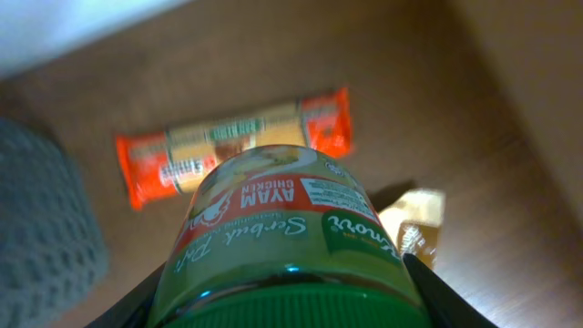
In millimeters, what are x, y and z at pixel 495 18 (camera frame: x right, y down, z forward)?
(288, -202, 409)

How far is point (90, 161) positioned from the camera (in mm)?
418

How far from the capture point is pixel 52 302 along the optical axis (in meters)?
0.354

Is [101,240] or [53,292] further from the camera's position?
[101,240]

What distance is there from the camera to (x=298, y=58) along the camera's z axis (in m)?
0.442

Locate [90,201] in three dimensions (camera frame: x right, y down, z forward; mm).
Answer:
(-278, 54, 411)

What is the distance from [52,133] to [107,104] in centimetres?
8.7

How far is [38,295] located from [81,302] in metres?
0.061

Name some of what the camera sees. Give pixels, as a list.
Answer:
- green-lidded jar [283,231]

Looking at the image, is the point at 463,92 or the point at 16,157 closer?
the point at 16,157

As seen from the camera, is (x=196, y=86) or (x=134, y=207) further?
(x=196, y=86)

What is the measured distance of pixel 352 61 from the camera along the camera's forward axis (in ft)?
1.452

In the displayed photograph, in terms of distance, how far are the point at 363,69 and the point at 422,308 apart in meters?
0.423

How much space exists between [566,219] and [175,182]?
21.53 inches

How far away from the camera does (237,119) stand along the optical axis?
0.405m

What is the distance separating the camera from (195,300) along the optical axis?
2.14 inches

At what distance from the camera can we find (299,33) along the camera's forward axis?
0.447 metres

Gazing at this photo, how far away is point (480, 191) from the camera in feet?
1.380
